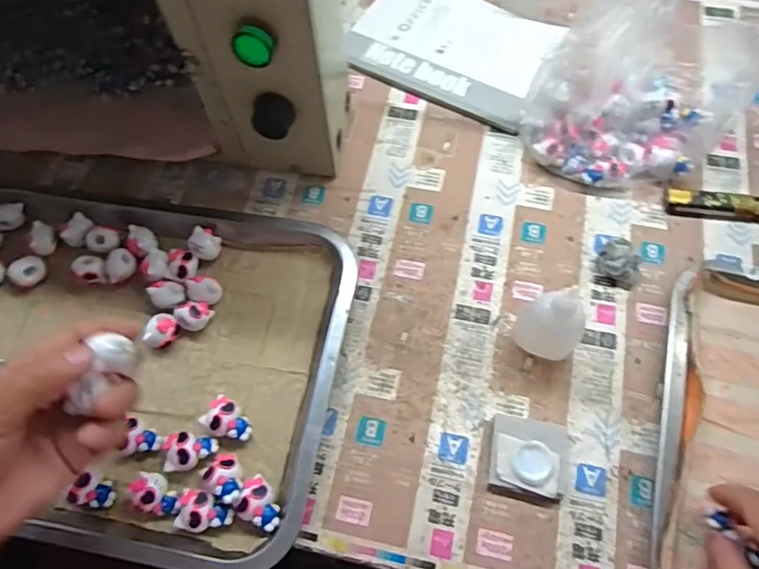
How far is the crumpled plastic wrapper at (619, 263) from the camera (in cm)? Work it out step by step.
Opposite edges: (621, 237), (621, 289)
Actual size: about 4.1 cm
Size in pixels = 289 - 237 = 52 px
Focal length: about 560 px
Distance from the camera = focal length * actual size / size in pixels = 560 * 4.1 / 52 = 44.2 cm
